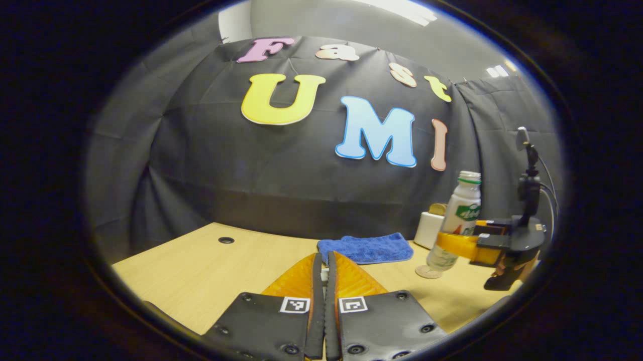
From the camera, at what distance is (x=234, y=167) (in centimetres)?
53.1

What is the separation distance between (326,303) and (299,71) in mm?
839

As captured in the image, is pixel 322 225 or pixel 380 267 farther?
pixel 322 225

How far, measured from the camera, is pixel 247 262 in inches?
13.87

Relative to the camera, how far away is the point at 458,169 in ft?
2.250

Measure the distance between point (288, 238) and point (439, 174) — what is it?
0.778m

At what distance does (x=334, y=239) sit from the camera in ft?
2.008

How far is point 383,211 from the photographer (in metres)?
0.624

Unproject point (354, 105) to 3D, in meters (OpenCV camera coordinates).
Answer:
(0.123, -0.374, 0.597)

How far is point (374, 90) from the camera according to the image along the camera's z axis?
61.8 cm

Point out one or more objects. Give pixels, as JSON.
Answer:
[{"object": "coaster", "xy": [428, 272]}]

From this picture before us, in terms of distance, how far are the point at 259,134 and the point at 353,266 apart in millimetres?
574

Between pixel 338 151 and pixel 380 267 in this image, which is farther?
pixel 338 151

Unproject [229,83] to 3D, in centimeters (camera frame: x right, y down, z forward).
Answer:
(-43.4, -51.6, 50.0)

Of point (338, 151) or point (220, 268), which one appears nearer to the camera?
point (220, 268)

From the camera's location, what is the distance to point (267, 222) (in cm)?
57.7

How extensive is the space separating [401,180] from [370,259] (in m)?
0.384

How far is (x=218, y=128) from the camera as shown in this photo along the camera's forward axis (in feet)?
1.648
